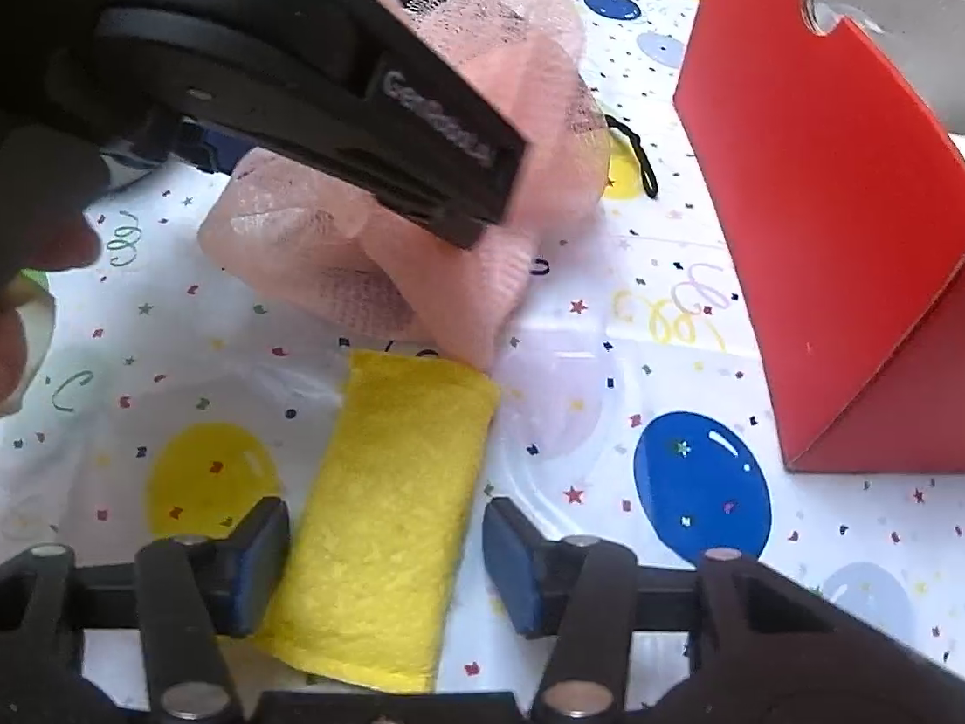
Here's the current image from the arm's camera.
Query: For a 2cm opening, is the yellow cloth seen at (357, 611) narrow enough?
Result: No
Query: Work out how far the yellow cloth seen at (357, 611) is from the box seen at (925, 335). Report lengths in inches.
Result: They're about 6in apart.
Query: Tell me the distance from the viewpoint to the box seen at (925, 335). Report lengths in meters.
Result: Roughly 0.11m.
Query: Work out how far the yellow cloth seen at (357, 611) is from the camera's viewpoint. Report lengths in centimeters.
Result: The yellow cloth seen at (357, 611) sits about 14cm away.
